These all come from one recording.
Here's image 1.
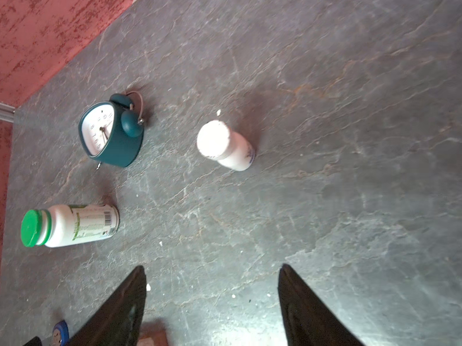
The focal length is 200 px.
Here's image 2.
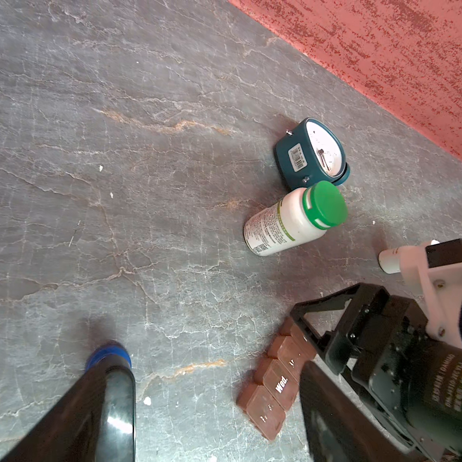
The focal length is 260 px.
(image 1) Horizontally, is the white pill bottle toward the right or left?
left
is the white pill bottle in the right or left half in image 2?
right
